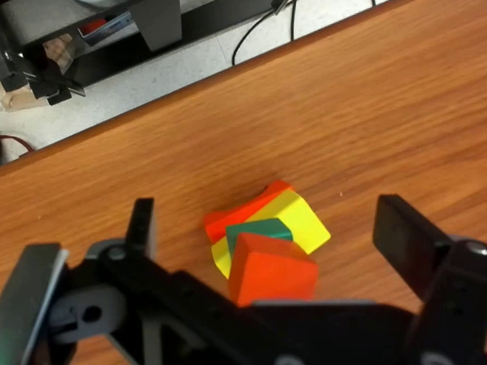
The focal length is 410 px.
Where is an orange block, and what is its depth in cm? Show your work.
Position in the image: (268, 195)
Endpoints: (206, 232), (282, 181)
Span in the image = sqrt((282 - 206)^2 + (232 - 181)^2) = 92 px
True span ≈ 6.1 cm
Depth = focal length * true span / span in the image = 410 * 6.1 / 92 = 27.2 cm
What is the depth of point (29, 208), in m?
0.284
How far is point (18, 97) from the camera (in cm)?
103.3
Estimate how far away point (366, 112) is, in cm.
28.0
